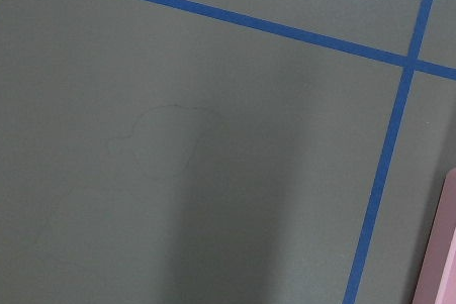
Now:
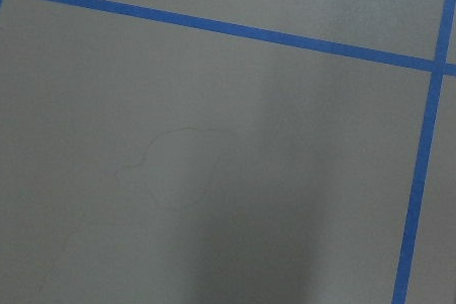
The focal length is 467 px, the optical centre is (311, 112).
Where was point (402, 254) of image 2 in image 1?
[363, 231]
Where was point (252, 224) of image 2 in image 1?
[229, 197]
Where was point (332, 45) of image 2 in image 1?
[313, 36]
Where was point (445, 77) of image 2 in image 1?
[416, 72]
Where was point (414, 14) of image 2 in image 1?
[391, 11]
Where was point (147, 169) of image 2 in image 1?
[135, 140]
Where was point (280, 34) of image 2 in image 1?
[265, 22]
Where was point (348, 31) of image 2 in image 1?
[329, 24]
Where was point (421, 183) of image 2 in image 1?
[385, 169]
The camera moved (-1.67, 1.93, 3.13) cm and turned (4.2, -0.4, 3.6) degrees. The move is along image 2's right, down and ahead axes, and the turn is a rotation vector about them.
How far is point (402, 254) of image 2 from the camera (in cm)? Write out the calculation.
Match in image 1: (363, 231)
Lens distortion: small
Corrected for the turn = (363, 231) rotated by (-4.2, 0.4, -3.6) degrees = (376, 265)
Shift in x = 376 - 402 = -26 px
Pixels from centre = 376 - 311 = 65 px
Depth = (focal length × move right - pixels from centre × move ahead) / shift = (467 × (-1.67) - 65 × 3.13) / (-26) = (-779.89 - 203.45) / (-26) = -983.34 / (-26) = 37.8 cm
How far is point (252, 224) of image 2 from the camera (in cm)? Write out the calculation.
Match in image 1: (229, 197)
Lens distortion: small
Corrected for the turn = (229, 197) rotated by (-4.2, 0.4, -3.6) degrees = (238, 238)
Shift in x = 238 - 252 = -14 px
Pixels from centre = 238 - 311 = -73 px
Depth = (focal length × move right - pixels from centre × move ahead) / shift = (467 × (-1.67) - (-73) × 3.13) / (-14) = (-779.89 - (-228.49)) / (-14) = -551.4 / (-14) = 39.4 cm
